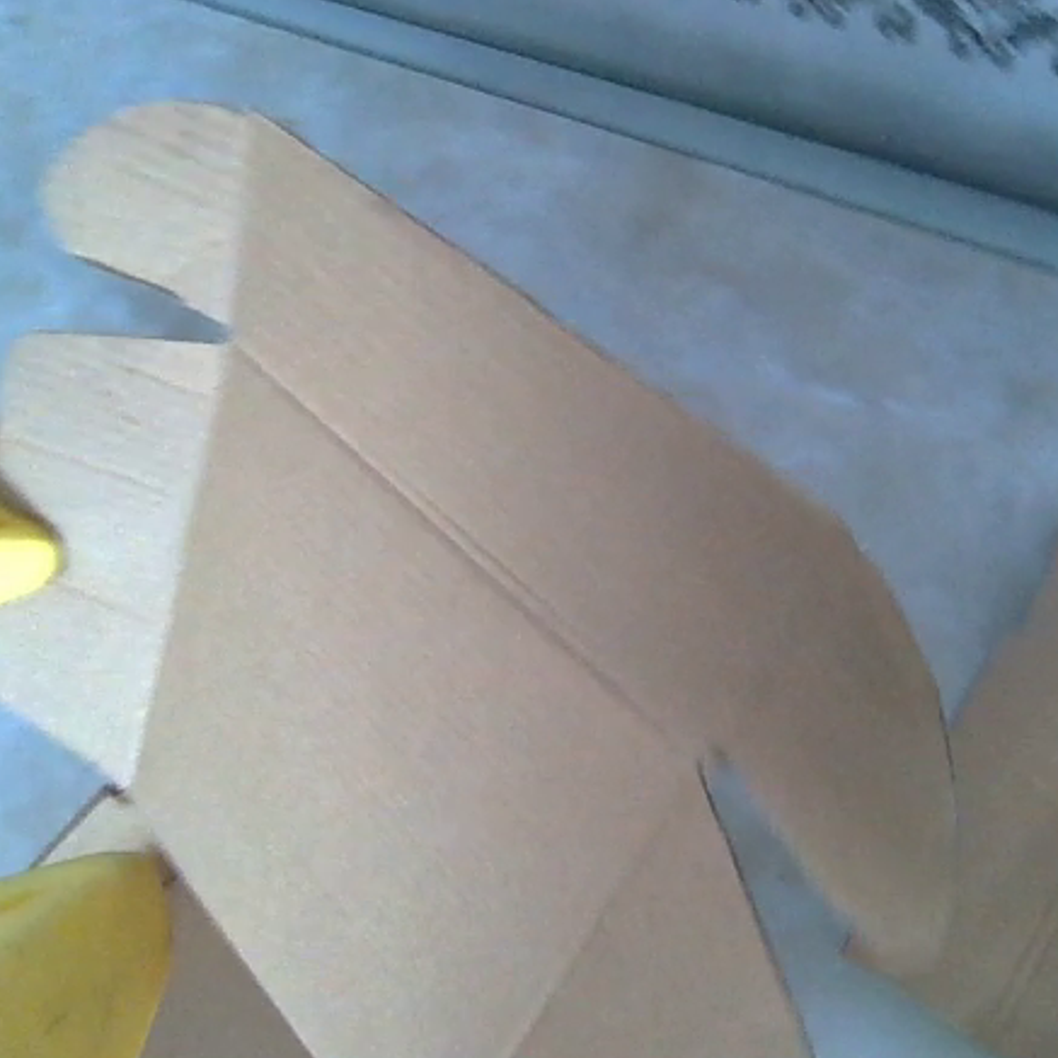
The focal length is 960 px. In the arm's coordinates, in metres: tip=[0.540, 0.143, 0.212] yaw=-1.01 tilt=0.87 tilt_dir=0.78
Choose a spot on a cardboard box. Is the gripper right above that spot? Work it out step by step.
Cardboard box: at (417, 611)
Going straight down, the gripper lands at: (734, 915)
Gap right in the picture ≈ -0.059 m
Gap up in the picture ≈ 0.056 m
Picture right, in the arm's axes = (cos(yaw), sin(yaw)) = (cos(-1.01), sin(-1.01)) = (0.532, -0.847)
Picture up, in the arm's axes = (-sin(yaw), cos(yaw)) = (0.847, 0.532)
Move = gap right × picture right + gap up × picture up = -0.059 × (0.532, -0.847) + 0.056 × (0.847, 0.532) = (0.016, 0.080) m
New position = tip + move = (0.540, 0.143) + (0.016, 0.080) = (0.556, 0.223) m
Distance to move = √(0.016² + 0.080²) = 0.082 m
Lined up (within 0.02 m)? 0.082 ≥ 0.02, so no
